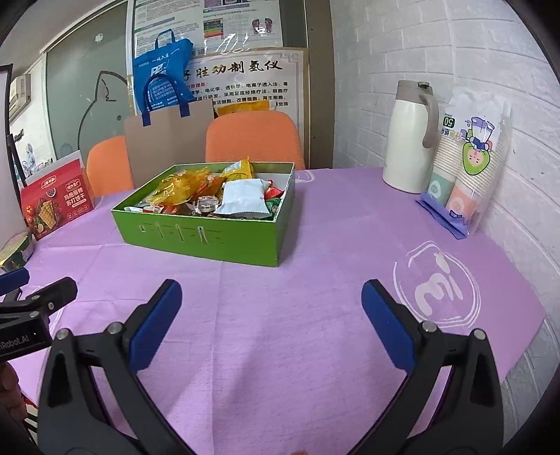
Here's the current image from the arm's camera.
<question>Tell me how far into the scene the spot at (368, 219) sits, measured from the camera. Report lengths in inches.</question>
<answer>Roughly 13.5 inches.</answer>
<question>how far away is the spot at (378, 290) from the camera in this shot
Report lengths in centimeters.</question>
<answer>The camera is 9.2 centimeters from the spot at (378, 290).</answer>
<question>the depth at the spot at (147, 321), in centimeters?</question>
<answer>7.0 centimeters or so.</answer>
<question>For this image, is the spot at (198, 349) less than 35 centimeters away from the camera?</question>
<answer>yes</answer>
